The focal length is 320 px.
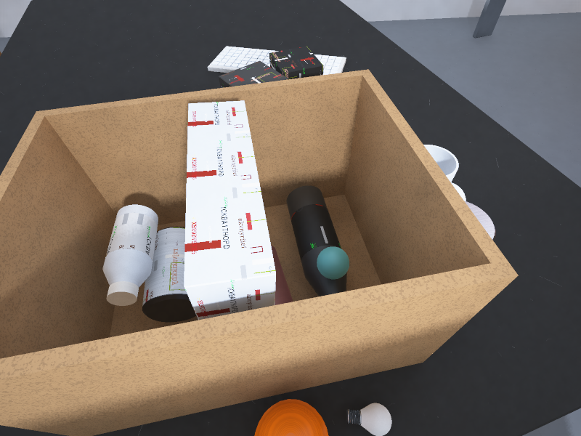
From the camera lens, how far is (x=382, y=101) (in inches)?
13.99

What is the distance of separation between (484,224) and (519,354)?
18.3 cm

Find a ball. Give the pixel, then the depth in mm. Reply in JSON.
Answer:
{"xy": [332, 262], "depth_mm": 369}

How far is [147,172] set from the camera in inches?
17.50

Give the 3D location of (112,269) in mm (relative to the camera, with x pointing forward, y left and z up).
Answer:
(351, 197, -57)

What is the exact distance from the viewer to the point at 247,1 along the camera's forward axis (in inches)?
47.46

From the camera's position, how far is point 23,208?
0.30m

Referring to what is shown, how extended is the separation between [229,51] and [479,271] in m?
0.91

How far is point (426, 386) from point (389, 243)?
0.561 feet

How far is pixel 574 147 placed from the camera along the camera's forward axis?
1.55m

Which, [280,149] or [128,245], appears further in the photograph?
[280,149]

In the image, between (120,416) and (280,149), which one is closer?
(120,416)

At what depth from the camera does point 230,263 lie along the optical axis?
0.687 ft

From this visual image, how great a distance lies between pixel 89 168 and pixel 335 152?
1.128ft

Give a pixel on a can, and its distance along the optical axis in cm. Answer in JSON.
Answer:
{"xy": [168, 279], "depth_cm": 38.4}

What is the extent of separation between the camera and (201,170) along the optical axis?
266mm

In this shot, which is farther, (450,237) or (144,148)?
(144,148)

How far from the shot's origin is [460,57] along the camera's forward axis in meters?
2.17

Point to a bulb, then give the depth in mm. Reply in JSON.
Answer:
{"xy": [371, 418], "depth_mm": 329}

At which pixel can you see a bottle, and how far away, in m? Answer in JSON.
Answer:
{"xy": [130, 253], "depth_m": 0.361}

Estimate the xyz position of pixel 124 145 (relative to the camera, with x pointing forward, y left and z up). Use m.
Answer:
(0.405, 0.213, 0.093)
